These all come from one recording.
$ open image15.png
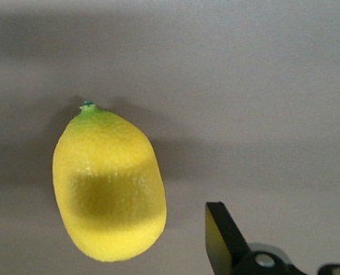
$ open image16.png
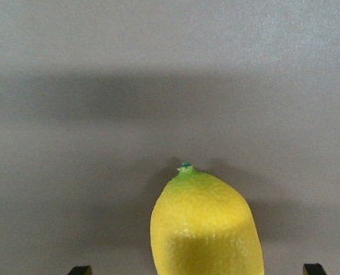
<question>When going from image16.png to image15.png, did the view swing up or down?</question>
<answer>Down</answer>
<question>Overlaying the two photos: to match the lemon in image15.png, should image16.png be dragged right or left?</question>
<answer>Left</answer>
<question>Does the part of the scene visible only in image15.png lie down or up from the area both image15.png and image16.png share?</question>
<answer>Down</answer>
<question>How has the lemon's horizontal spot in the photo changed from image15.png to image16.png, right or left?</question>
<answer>Right</answer>
